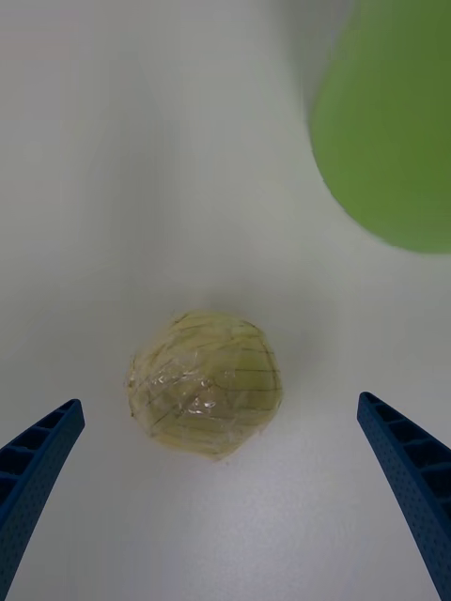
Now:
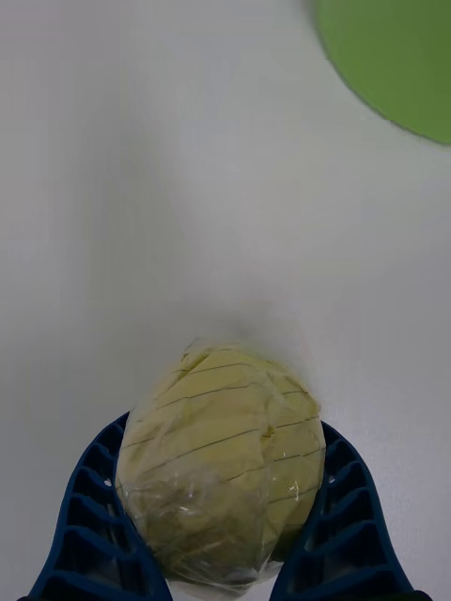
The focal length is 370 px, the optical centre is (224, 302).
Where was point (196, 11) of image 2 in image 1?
[229, 89]
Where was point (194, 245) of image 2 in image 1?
[185, 265]
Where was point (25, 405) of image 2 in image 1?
[27, 355]
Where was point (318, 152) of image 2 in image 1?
[293, 218]
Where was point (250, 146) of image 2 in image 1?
[244, 201]
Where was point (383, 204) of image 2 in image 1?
[331, 268]
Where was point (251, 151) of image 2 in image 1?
[244, 205]
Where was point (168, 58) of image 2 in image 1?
[199, 118]
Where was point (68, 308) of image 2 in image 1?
[77, 289]
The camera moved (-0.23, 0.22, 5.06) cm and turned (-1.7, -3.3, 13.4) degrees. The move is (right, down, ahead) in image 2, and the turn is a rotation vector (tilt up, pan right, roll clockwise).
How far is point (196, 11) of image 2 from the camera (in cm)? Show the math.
Match in image 1: (229, 89)
Lens distortion: small
Corrected for the turn = (229, 89) rotated by (1.7, 3.3, -13.4) degrees = (199, 77)
Disparity in y = 77 - 11 = 66 px
Pixels from centre = 77 - 302 = -225 px
Depth = (focal length * move down - pixels from centre * move ahead) / disparity = (370 * 0.22 - (-225) * 5.06) / 66 = (81.4 - (-1138.5)) / 66 = 1219.9 / 66 = 18.5 cm
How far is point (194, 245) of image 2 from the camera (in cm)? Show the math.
Match in image 1: (185, 265)
Lens distortion: small
Corrected for the turn = (185, 265) rotated by (1.7, 3.3, -13.4) degrees = (197, 262)
Disparity in y = 262 - 245 = 17 px
Pixels from centre = 262 - 302 = -40 px
Depth = (focal length * move down - pixels from centre * move ahead) / disparity = (370 * 0.22 - (-40) * 5.06) / 17 = (81.4 - (-202.4)) / 17 = 283.8 / 17 = 16.7 cm
